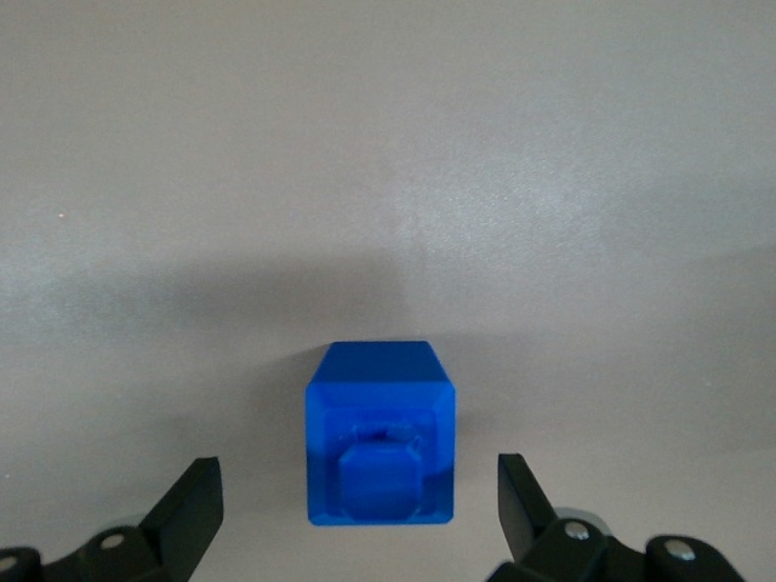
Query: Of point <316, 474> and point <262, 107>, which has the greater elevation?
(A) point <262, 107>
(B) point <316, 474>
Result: B
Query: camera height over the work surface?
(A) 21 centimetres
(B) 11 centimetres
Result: A
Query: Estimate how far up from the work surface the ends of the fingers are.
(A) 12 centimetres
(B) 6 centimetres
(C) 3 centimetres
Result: B
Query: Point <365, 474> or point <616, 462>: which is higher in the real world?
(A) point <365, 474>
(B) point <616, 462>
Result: A
